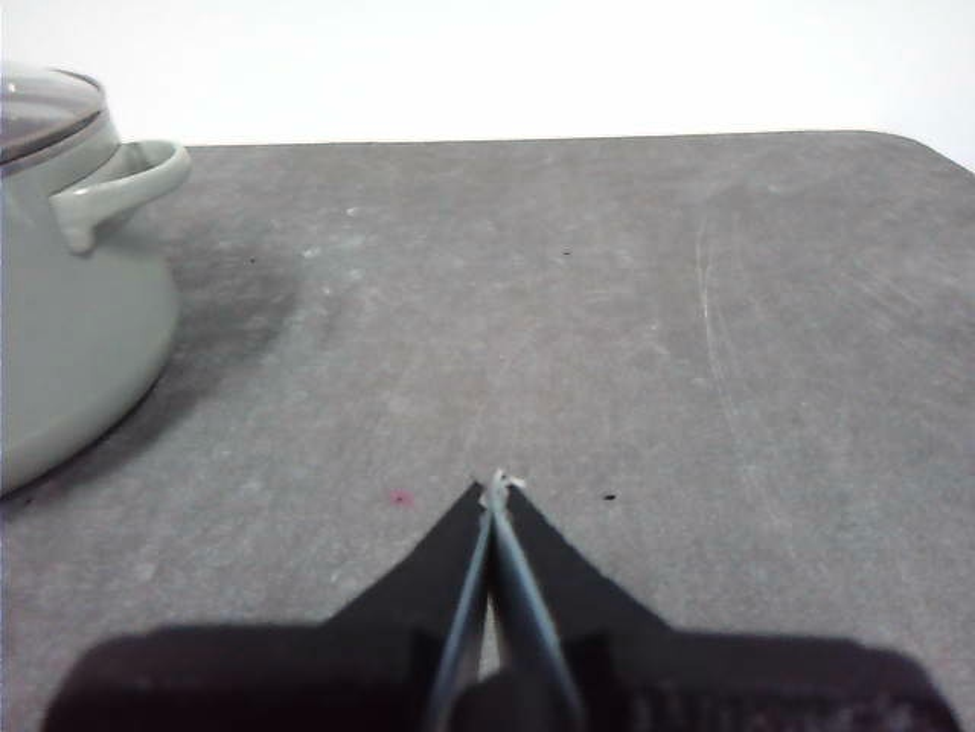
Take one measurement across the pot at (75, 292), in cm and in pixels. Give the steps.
True size ≈ 16.2 cm
Edges: (95, 83), (95, 438)
Apparent size = 438 - 83 = 355 px
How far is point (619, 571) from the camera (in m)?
0.26
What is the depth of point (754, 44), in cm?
66.6
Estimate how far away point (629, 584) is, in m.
0.25
